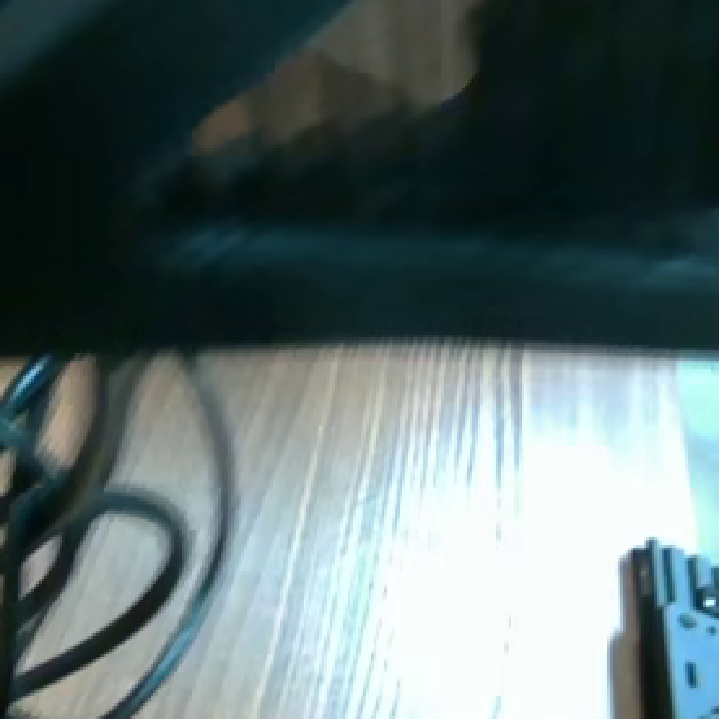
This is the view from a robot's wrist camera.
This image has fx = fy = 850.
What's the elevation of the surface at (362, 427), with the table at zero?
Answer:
Its height is 0 mm.
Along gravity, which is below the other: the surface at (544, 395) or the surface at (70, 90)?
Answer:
The surface at (544, 395) is lower.
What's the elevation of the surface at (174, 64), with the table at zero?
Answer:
Its height is 354 mm.
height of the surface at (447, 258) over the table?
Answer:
Its height is 345 mm.
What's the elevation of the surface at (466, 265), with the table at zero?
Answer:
It's 345 mm up.
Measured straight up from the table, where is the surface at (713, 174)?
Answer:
It's 353 mm up.
